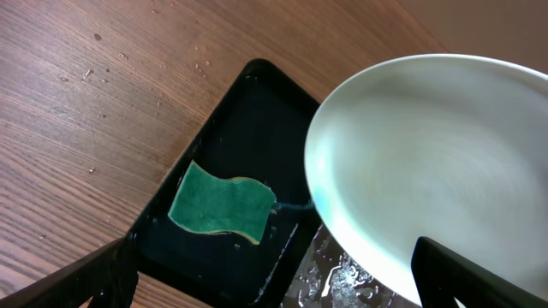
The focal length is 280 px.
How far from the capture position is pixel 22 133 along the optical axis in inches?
10.60

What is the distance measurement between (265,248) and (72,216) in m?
0.216

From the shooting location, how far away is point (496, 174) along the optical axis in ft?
0.532

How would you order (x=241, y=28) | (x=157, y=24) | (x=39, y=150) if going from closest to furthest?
1. (x=39, y=150)
2. (x=157, y=24)
3. (x=241, y=28)

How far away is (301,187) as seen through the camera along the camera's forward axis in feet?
1.264

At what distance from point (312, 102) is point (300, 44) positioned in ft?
0.290

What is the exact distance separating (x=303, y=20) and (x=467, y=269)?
1.360ft

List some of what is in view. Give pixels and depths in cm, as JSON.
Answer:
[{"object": "small glossy black tray", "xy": [232, 112], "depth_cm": 35.5}, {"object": "green sponge", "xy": [221, 204], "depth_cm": 32.5}]

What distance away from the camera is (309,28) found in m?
0.417

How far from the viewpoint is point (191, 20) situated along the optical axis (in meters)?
0.346

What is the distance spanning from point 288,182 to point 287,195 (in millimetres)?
17

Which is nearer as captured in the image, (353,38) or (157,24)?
(157,24)

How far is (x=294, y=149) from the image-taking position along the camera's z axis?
15.20 inches

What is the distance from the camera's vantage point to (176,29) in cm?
33.8

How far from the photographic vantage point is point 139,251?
0.301 meters

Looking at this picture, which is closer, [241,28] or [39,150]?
[39,150]

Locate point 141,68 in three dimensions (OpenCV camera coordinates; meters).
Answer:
(-0.154, -0.099, 0.318)

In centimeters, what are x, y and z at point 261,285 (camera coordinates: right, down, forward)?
(-1.7, 16.6, 35.2)
